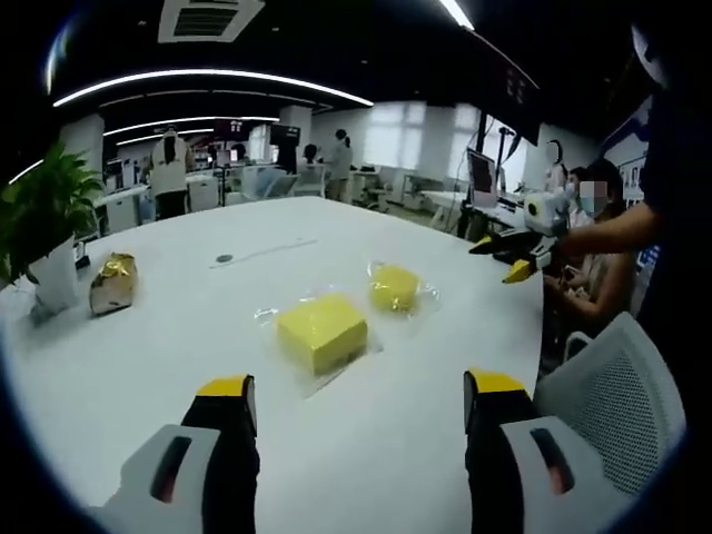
> Quick one: how much further out is point (287, 171) than point (448, 359) (cm)? Answer in JSON.
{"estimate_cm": 196.0}
> Depth-wise, which is further back, point (302, 248) or point (229, 162)? Answer in JSON.
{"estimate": "point (229, 162)"}
> Find the distance between point (258, 238) and the camera. [cm] Answer in JSON.
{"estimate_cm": 59.1}
> I want to know how far point (199, 261) is from the camera. [cm] Answer in JSON.
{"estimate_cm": 43.7}
